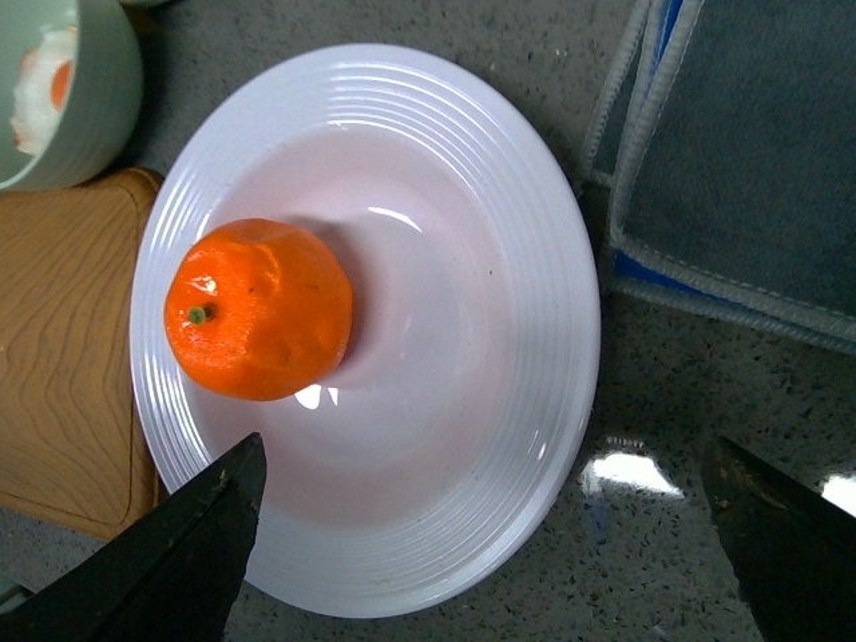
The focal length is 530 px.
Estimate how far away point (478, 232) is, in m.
0.191
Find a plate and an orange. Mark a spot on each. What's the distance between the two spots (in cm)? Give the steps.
Plate: pixel (535, 268), depth ≈ 17.0 cm
Orange: pixel (258, 312), depth ≈ 18.7 cm
Offset across the image ≈ 9.5 cm
Depth offset = 18.7 − 17.0 = 1.7 cm
Straight-line distance = √(offset across the image² + depth offset²) = √(9.5² + 1.7²) = 9.7 cm
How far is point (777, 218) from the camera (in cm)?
16.0
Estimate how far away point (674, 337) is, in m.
0.182
